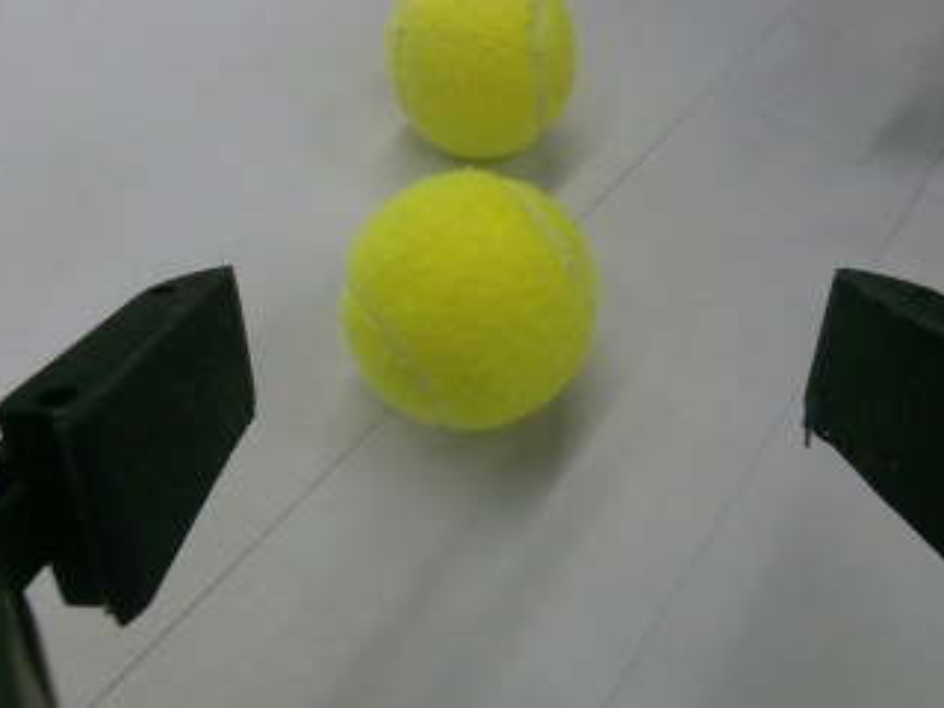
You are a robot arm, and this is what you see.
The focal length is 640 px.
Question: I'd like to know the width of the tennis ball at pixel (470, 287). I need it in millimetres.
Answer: 60 millimetres

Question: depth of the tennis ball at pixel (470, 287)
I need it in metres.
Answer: 0.139 metres

